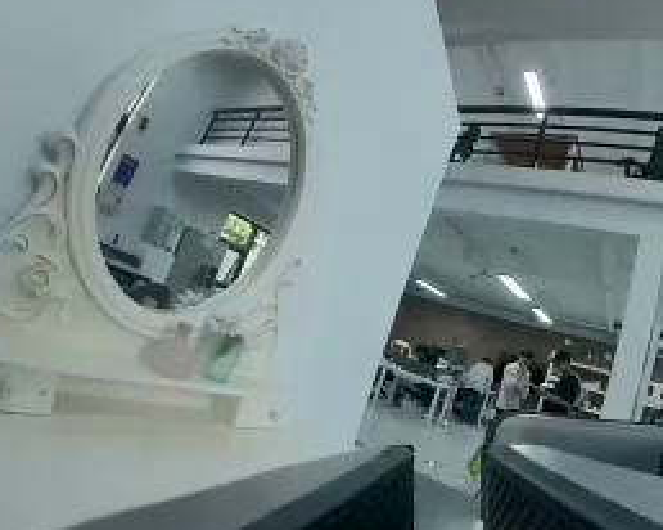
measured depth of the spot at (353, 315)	1.272 m.
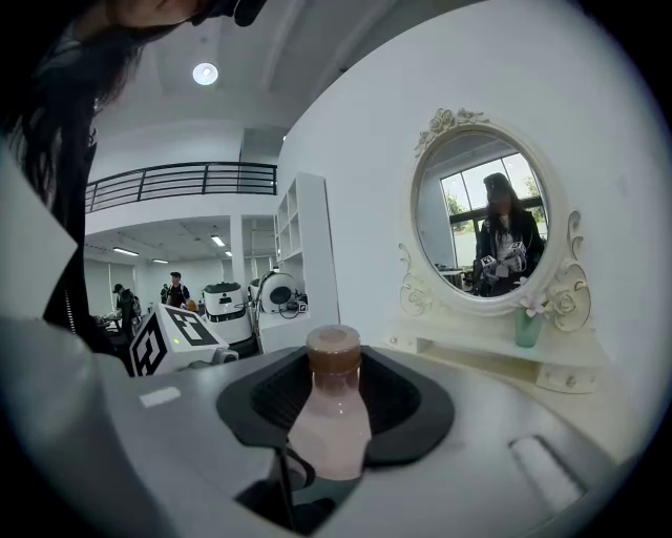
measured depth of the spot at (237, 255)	2.628 m.
